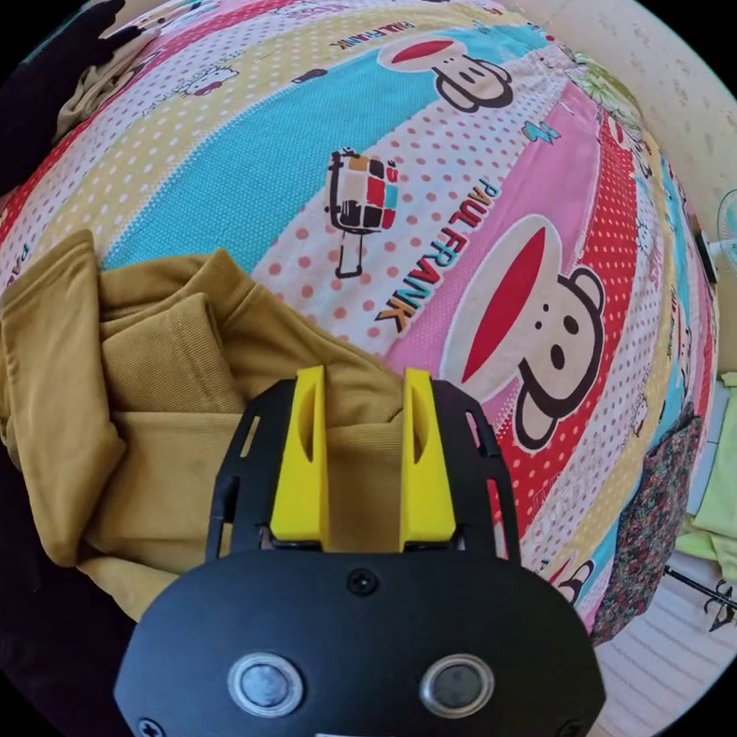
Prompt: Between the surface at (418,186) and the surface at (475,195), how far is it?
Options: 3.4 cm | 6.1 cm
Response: 6.1 cm

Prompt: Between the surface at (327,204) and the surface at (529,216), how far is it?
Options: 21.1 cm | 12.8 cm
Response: 21.1 cm

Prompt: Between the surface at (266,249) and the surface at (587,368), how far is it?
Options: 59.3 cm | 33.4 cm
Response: 33.4 cm

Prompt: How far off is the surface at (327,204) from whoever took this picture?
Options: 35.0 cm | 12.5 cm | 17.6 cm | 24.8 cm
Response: 17.6 cm

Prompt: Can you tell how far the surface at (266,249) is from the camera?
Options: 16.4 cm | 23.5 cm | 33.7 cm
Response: 16.4 cm

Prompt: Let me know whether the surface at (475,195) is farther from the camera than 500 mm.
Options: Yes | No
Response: No

